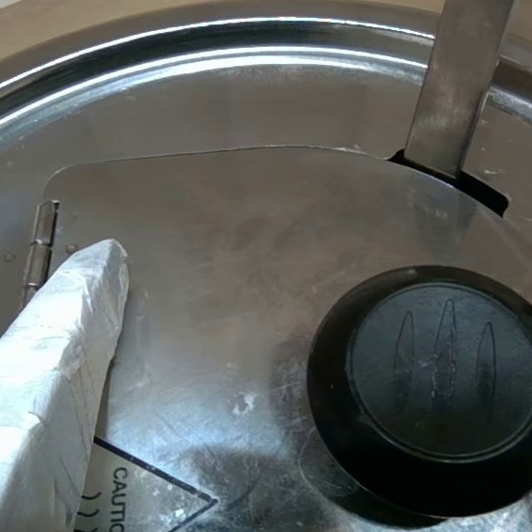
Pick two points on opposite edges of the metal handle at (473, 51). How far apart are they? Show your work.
True size ≈ 1.5 cm
Edges: (436, 39), (497, 60)
Apparent size = √((497 - 436)² + (60 - 39)²) = 65 px
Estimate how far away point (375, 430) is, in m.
0.097
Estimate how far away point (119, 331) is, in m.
0.118
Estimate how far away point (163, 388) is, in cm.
11.5
